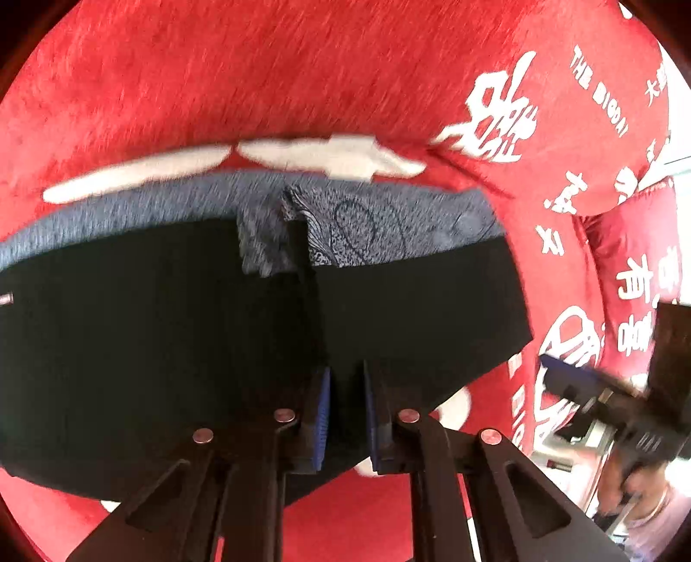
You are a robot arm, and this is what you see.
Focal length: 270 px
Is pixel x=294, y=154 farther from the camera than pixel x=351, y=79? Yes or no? yes
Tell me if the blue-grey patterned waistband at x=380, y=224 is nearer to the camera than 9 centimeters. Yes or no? no
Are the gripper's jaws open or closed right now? The gripper's jaws are open, with a gap between the two sides.
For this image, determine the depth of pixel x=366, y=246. approximately 17.0 centimeters
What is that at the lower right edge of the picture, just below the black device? It is a person's hand, which seems to be holding the black device.
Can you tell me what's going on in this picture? A black gripper is held over a dark garment with a blue-grey patterned band, lying on red fabric printed with white characters, while part of another gripper and a hand show at the right.
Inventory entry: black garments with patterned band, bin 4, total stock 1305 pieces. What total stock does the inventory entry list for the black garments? The entry lists a total stock of 1305 pieces.
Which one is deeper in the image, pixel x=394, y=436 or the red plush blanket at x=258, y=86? the red plush blanket at x=258, y=86
